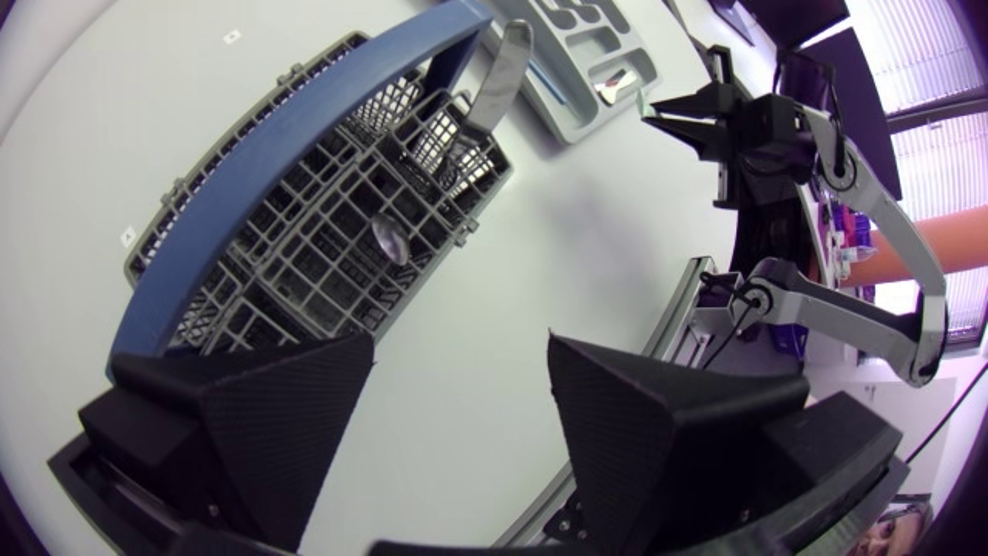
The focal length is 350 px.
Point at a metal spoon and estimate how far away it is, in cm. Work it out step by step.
Pixel: (388, 235)
Edges: (375, 215), (408, 263)
Apparent size = sqrt((408 - 375)^2 + (263 - 215)^2) = 58 px
True size: about 2.9 cm
Distance from the camera = focal length * true size / apparent size = 350 * 2.9 / 58 = 17.5 cm
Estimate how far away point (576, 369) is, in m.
0.076
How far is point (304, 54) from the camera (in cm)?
28.8
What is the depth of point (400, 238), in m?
0.172
